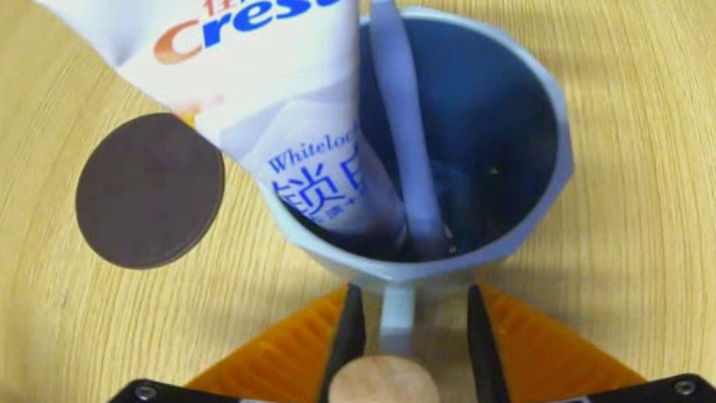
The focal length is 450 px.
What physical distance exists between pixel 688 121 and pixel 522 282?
0.408ft

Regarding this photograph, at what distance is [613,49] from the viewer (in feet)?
0.605

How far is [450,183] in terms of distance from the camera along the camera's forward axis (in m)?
0.172

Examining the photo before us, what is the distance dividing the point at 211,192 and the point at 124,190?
0.048m

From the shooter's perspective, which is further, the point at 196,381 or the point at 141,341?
the point at 141,341

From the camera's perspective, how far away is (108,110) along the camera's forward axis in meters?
0.205

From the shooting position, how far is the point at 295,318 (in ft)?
0.441

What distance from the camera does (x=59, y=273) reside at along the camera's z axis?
17.7 cm

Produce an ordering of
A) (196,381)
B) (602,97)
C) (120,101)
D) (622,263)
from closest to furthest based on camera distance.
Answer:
(196,381) < (622,263) < (602,97) < (120,101)

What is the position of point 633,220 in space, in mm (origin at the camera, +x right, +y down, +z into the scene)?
(114, 15, 157)

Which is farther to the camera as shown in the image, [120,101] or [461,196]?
[120,101]

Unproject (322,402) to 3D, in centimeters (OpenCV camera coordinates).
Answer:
(-1.0, 5.4, 9.2)

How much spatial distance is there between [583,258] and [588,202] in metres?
0.027

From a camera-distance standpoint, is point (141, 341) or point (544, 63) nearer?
point (141, 341)

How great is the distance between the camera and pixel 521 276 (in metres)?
0.159

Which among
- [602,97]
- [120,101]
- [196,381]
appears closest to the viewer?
[196,381]

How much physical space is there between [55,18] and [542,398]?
37.0 centimetres

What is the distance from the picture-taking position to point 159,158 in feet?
0.625

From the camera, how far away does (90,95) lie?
210 millimetres

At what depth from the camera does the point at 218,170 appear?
185mm

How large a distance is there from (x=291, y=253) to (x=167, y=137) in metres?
0.089

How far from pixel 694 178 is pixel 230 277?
208 millimetres

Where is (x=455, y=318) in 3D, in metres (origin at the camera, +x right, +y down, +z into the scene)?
(0.035, 0.051, 0.157)
